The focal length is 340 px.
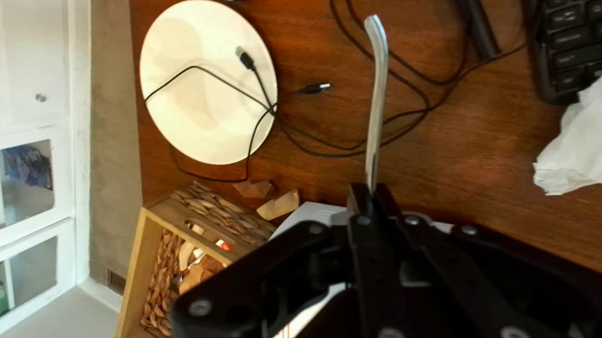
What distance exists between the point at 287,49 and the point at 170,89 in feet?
0.632

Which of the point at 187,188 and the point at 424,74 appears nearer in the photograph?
the point at 424,74

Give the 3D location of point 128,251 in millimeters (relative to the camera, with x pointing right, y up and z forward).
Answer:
(-909, -424, 1792)

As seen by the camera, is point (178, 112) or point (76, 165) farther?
point (76, 165)

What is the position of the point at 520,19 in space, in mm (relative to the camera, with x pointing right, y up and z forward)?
(221, 153, 352)

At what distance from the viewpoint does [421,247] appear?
0.346 feet

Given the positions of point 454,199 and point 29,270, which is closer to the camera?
point 454,199

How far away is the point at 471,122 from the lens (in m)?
0.396

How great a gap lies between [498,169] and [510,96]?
0.084 m

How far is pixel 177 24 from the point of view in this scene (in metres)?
0.465

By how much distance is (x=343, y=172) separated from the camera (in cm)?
47.0

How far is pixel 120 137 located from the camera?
1.563 meters

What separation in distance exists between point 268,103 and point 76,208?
1.724 metres

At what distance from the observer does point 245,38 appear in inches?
17.49

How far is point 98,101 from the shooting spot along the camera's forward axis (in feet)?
5.073

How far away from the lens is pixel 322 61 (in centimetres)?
43.5

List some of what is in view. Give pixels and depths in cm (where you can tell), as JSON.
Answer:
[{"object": "oven grill", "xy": [317, 212], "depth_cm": 44.2}, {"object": "white plate", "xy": [207, 117], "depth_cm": 51.1}, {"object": "bent silver spoon handle", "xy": [377, 99]}]

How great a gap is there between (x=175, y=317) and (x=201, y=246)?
0.382 metres
